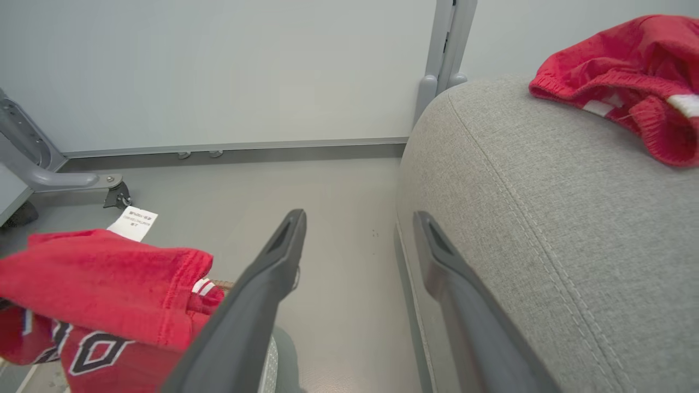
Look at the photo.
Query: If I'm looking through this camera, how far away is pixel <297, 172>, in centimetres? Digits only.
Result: 72.4
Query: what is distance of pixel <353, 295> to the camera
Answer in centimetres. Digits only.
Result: 49.0
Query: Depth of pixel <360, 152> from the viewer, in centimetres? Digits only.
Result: 77.5
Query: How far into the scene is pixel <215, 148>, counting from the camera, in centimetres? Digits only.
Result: 70.2
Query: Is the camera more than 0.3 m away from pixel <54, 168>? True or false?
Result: True.
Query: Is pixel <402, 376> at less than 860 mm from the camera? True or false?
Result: True.
